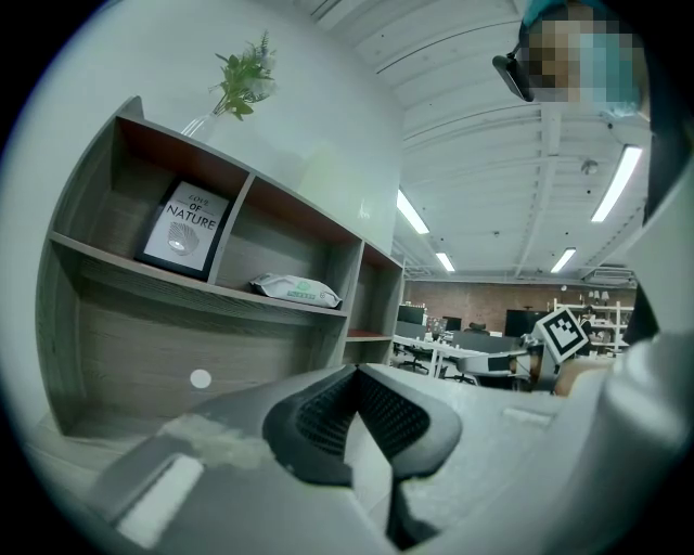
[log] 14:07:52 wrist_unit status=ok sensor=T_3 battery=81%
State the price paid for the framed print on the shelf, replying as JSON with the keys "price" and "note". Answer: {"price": null, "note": "The photo does not show what the framed print cost."}
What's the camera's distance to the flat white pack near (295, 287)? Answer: roughly 0.33m
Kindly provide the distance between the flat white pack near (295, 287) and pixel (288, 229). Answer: roughly 0.19m
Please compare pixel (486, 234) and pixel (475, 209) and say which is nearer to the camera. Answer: pixel (475, 209)
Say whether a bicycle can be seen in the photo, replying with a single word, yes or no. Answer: No
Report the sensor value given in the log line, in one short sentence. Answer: The sensor value in the log line is T_3.
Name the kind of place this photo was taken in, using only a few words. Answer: An indoor office or workspace
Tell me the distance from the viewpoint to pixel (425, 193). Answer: roughly 2.17m
